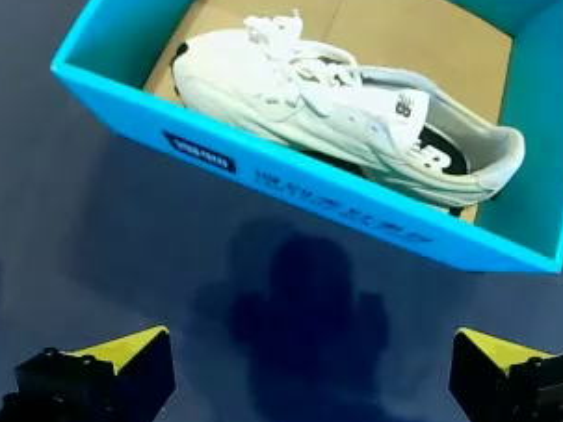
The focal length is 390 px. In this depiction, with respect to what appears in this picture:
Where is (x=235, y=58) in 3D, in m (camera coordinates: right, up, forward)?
(-0.037, 0.116, 0.283)

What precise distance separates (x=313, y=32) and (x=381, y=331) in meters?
0.303

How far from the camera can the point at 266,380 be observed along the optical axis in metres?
0.336

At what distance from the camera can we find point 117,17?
25.0 cm

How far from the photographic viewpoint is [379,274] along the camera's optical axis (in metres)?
0.353

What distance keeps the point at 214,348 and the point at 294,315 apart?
0.079m

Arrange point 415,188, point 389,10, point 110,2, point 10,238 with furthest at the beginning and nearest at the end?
1. point 389,10
2. point 10,238
3. point 415,188
4. point 110,2

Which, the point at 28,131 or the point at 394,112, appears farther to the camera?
the point at 28,131

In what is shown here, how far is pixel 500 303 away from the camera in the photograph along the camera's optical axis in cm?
35.8

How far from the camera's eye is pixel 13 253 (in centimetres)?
32.9

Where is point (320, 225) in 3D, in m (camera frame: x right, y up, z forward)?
(0.035, -0.014, 0.354)

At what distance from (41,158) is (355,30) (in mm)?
349

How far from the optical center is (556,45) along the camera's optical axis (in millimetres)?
289

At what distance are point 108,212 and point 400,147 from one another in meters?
0.261

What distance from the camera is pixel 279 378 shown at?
13.27 inches

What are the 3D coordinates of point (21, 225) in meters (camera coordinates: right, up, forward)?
(-0.264, -0.018, 0.333)

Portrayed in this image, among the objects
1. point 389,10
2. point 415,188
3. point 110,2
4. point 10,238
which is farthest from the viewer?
point 389,10

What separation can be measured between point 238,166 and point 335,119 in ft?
0.246

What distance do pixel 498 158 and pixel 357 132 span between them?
11.3 centimetres

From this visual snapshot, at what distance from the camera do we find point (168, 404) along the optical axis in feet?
1.070

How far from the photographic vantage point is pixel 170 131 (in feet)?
0.823

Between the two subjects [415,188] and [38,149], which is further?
[38,149]
